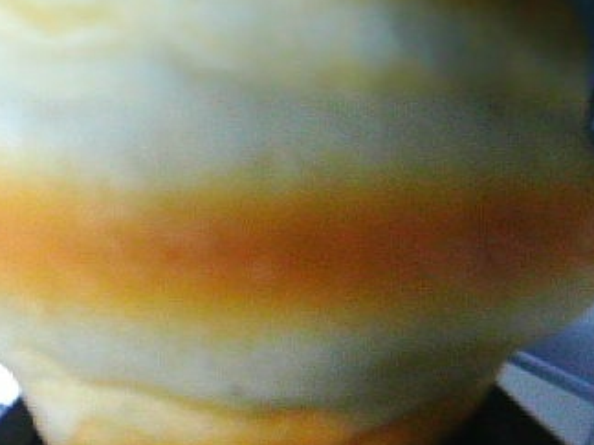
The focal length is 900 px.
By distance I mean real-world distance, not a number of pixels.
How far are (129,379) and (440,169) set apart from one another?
31 millimetres

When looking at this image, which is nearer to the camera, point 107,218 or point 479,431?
point 107,218

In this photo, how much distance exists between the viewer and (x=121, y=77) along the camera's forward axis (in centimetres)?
7.1

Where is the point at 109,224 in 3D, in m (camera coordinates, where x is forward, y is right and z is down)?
(0.070, -0.015, 0.000)

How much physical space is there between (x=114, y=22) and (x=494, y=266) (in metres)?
0.038

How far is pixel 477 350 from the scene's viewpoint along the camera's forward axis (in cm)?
8.2

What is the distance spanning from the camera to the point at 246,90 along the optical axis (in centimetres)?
7.1

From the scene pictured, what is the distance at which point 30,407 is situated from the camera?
8.8cm

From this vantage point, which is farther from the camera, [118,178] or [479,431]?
[479,431]

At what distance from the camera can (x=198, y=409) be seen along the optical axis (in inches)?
3.03

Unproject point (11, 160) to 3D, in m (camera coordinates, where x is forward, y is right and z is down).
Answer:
(0.072, -0.023, -0.005)

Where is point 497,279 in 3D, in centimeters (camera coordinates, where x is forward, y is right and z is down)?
(7.9, 1.7, 0.5)

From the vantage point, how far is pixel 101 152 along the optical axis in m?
0.070

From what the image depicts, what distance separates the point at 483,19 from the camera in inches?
3.12

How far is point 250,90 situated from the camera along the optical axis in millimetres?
71

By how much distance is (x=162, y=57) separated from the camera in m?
0.071

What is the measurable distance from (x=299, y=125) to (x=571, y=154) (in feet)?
0.095
